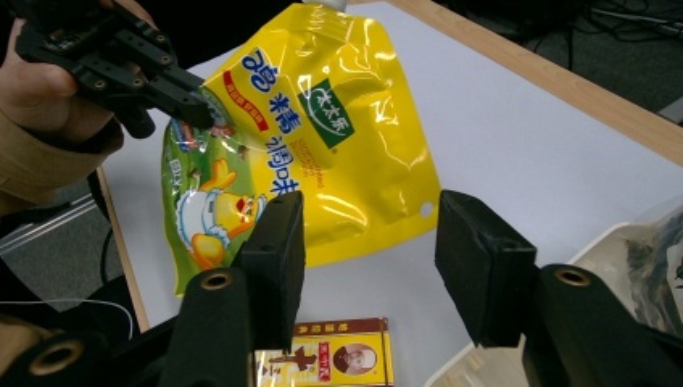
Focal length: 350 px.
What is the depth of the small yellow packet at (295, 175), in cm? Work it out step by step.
Real span ≈ 12.5 cm
Endpoints: (265, 26), (314, 265)
Span in pixels = √((314 − 265)² + (265 − 26)²) = 244 px
Depth = focal length × real span ÷ span in pixels = 350 × 12.5 ÷ 244 = 17.9 cm
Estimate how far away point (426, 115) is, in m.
0.43
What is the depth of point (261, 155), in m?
0.20
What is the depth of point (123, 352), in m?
0.06
